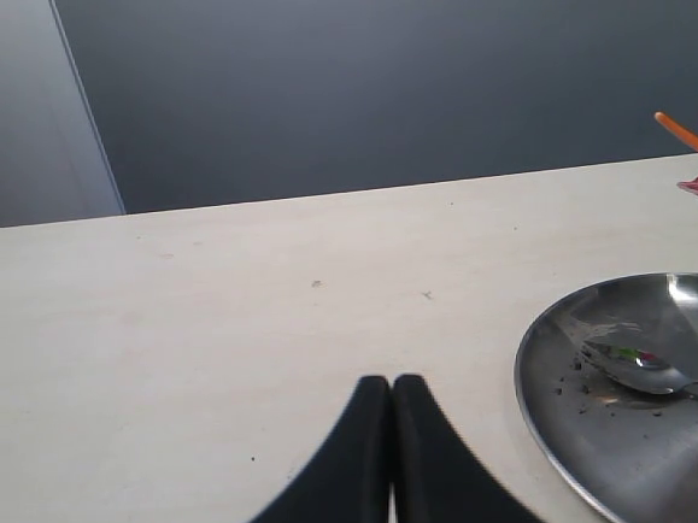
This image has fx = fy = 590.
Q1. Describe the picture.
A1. A dark gripper points over a mostly bare, pale tabletop, with a round metal dish holding a spoon at the right and a grey surface behind.

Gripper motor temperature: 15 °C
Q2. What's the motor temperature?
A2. 15 °C

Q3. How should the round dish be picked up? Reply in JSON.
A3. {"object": "round metal dish", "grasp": "pinch the rim", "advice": "keep it level and move slowly so the spoon doesn't slide out"}

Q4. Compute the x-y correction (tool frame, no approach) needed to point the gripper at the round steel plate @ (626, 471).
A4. right: 13.0 cm, down: 14.9 cm

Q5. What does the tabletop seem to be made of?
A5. Pale wood, or something wood-like

